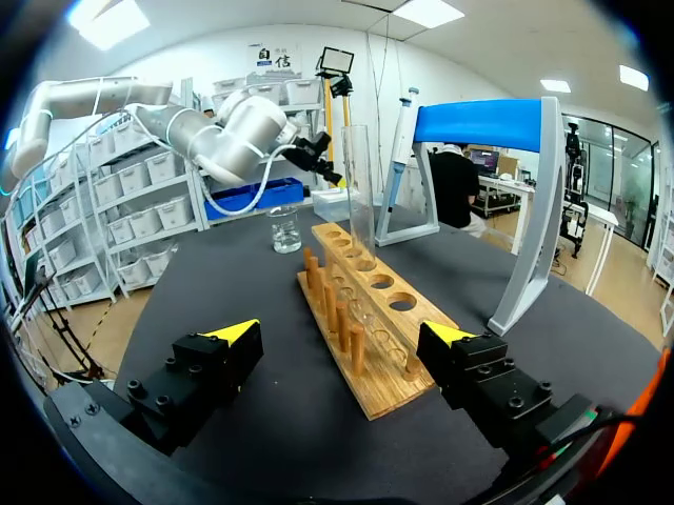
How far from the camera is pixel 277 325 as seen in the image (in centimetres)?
25.5

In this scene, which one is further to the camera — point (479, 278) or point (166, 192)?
point (166, 192)

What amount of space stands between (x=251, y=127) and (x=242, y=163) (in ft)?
0.214

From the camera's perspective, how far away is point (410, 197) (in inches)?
113.03

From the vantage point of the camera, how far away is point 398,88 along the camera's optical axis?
7.579 ft

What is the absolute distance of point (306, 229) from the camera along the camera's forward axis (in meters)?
0.553

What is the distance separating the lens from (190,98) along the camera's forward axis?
3.822 ft

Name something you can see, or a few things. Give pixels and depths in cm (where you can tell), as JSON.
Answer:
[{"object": "rack", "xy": [368, 326]}, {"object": "test tube", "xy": [359, 184], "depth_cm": 16.8}]

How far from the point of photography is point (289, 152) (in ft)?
1.599

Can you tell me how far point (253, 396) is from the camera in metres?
0.163

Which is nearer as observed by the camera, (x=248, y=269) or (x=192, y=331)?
(x=192, y=331)

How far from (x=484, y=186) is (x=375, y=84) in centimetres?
203.9

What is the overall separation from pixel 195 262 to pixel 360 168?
0.449 m

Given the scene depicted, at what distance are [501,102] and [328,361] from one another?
1.196ft

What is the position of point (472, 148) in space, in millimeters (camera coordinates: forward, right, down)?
(1827, 1335, -985)

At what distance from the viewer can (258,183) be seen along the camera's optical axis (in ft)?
7.048

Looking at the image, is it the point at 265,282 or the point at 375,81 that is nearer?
the point at 265,282

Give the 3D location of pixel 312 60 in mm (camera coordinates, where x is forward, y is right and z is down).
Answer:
(1827, -326, -2065)
